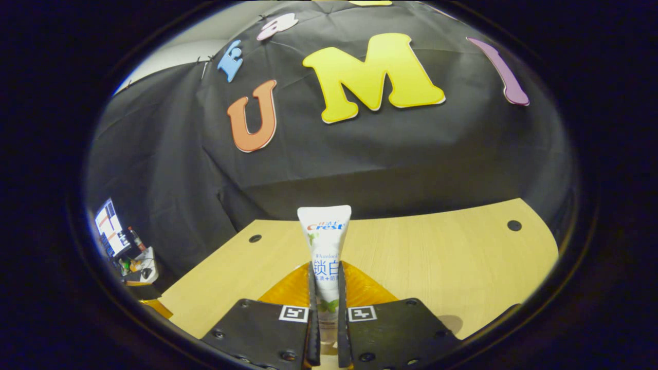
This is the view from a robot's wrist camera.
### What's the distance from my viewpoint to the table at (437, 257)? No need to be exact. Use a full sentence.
From the lens, the table at (437, 257) is about 0.29 m away.

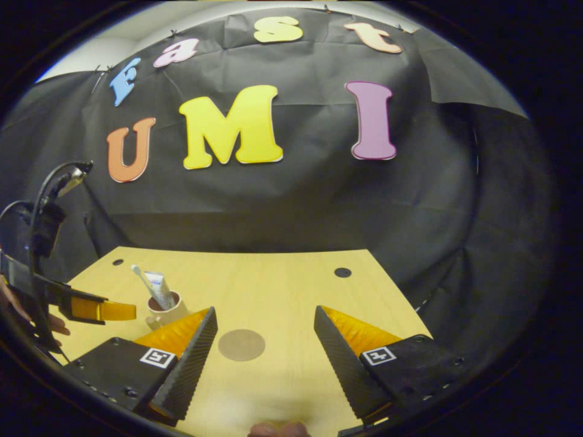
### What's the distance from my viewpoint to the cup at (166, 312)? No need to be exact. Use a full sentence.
From the lens, the cup at (166, 312) is about 0.29 m away.

